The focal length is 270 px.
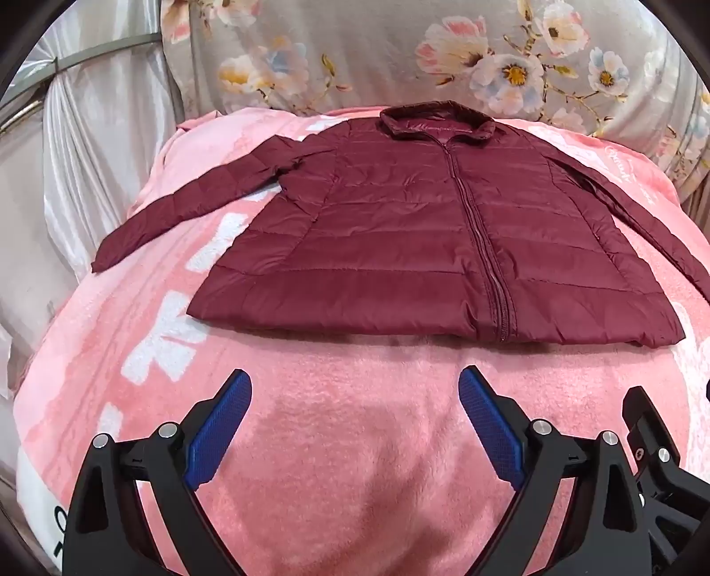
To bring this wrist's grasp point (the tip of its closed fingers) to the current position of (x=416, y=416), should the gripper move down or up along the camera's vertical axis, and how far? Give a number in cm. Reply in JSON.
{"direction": "down", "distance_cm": 4.0}

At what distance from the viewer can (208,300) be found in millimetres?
214

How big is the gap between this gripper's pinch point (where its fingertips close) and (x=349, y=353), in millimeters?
63

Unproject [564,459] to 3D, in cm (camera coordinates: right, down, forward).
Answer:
(5.7, 4.5, 4.9)

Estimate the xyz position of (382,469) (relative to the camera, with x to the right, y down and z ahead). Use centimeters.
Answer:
(1.6, 10.1, 13.8)

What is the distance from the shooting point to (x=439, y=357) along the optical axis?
182 millimetres

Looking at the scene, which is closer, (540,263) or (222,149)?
(540,263)

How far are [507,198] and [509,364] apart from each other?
21.7 cm

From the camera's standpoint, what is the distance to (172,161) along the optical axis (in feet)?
1.589

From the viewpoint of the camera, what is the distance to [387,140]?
45.3 centimetres

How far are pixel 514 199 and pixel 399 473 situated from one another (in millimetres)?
318

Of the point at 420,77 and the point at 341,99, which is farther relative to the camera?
the point at 341,99

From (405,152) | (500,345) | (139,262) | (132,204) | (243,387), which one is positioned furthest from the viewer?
(132,204)

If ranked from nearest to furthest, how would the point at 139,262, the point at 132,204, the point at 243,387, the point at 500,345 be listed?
the point at 243,387
the point at 500,345
the point at 139,262
the point at 132,204

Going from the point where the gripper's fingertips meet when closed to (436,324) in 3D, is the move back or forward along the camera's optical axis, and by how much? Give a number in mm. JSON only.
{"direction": "forward", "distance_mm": 35}

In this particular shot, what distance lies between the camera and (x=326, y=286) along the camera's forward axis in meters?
0.200

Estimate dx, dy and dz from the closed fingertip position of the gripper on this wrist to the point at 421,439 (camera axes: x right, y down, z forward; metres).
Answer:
(0.040, 0.052, 0.017)

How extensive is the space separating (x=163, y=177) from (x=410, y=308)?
62.3cm

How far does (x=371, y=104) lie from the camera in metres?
0.602

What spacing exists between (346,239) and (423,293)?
4.00 inches

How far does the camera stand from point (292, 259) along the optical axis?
240 mm

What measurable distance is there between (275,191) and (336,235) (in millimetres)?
183

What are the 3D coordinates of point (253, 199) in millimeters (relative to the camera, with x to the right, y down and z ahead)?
(-154, -146, 373)

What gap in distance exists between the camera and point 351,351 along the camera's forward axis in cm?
19.3

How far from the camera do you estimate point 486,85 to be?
0.483m

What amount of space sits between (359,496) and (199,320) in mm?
201

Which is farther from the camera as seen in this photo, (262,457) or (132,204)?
(132,204)
